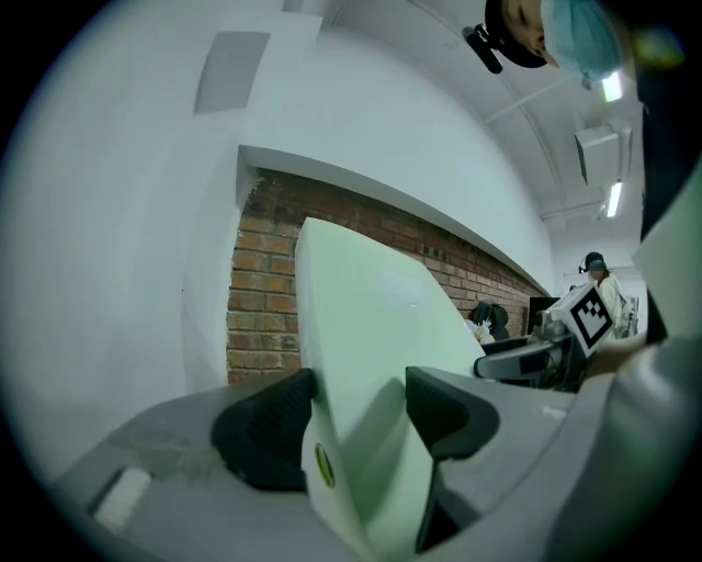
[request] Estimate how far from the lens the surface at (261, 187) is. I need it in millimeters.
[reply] roughly 443 millimeters
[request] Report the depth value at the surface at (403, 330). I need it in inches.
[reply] roughly 4.6 inches
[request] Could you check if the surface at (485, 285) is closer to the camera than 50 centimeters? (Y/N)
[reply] N
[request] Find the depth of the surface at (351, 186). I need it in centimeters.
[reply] roughly 48.1 centimeters
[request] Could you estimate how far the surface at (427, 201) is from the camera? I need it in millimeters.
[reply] roughly 516 millimeters
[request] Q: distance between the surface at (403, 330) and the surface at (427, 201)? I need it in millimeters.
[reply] roughly 558 millimeters
